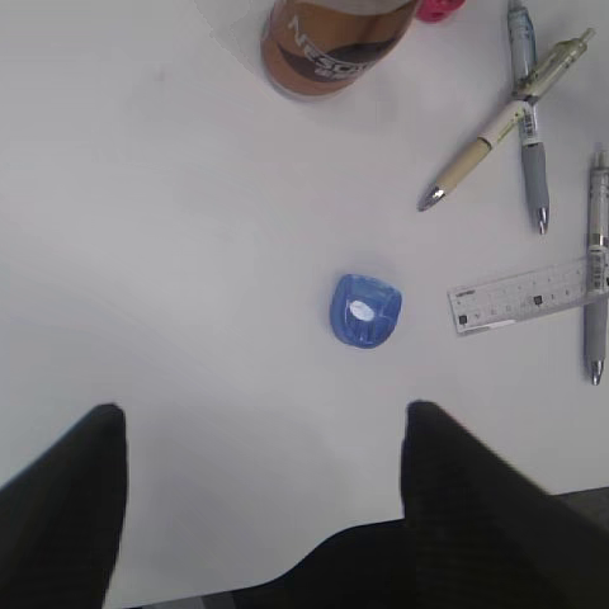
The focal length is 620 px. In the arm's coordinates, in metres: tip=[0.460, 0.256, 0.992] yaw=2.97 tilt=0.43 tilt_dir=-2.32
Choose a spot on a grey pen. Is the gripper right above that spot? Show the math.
Grey pen: pixel (602, 184)
Going straight down, the gripper lands at: (157, 335)
Error right in the picture ≈ 0.280 m
Error up in the picture ≈ 0.095 m
Picture right, in the arm's axes = (cos(yaw), sin(yaw)) = (cos(2.97), sin(2.97)) = (-0.985, 0.171)
Picture up, in the arm's axes = (-sin(yaw), cos(yaw)) = (-0.171, -0.985)
Move = error right · picture right + error up · picture up = 0.280 · (-0.985, 0.171) + 0.095 · (-0.171, -0.985) = (-0.292, -0.046) m
Goal = tip + move = (0.460, 0.256) + (-0.292, -0.046) = (0.168, 0.210) m
Distance to move = √((-0.292)² + (-0.046)²) = 0.296 m
Lined up (within 0.02 m)? 0.296 ≥ 0.02, so no
